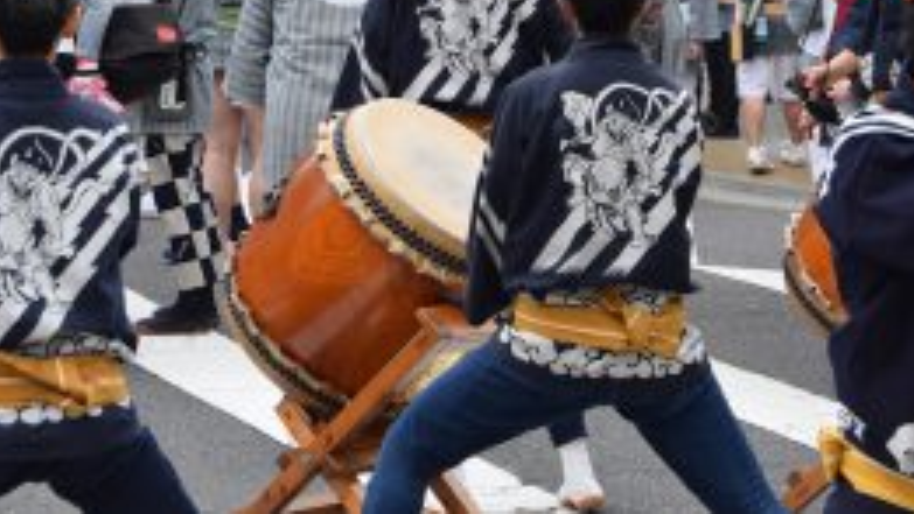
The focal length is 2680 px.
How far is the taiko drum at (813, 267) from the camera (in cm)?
661.7
